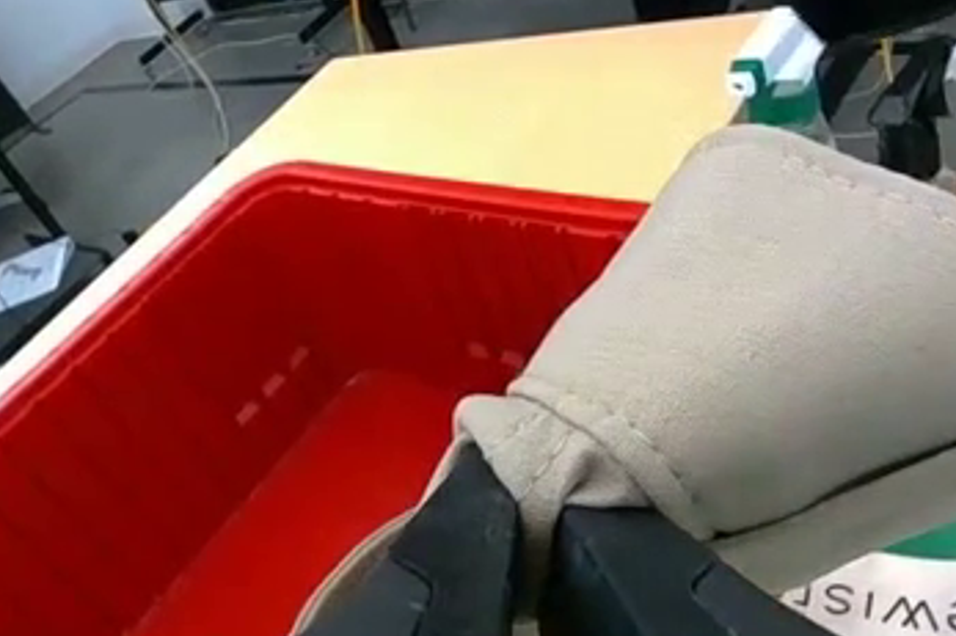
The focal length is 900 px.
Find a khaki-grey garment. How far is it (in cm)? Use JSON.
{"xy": [800, 351], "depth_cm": 9.5}
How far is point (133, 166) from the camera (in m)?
3.957
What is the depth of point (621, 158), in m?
0.952
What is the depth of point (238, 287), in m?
0.672
